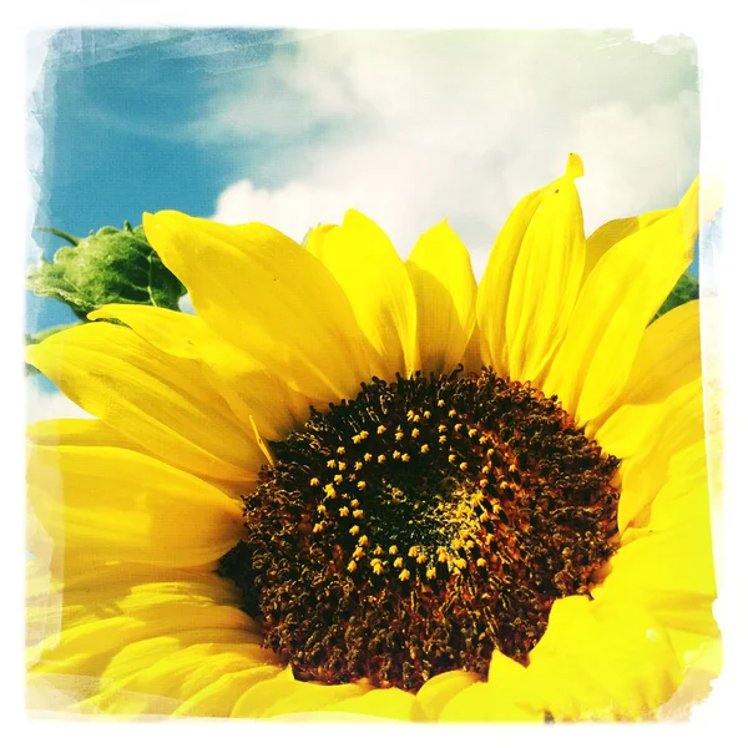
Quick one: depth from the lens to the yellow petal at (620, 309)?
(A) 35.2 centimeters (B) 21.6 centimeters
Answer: A
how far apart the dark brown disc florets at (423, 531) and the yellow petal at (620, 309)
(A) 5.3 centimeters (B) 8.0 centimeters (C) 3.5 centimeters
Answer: B
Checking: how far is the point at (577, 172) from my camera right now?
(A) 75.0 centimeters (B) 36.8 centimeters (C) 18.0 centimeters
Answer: B
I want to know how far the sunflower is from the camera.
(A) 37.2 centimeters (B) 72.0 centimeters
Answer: A
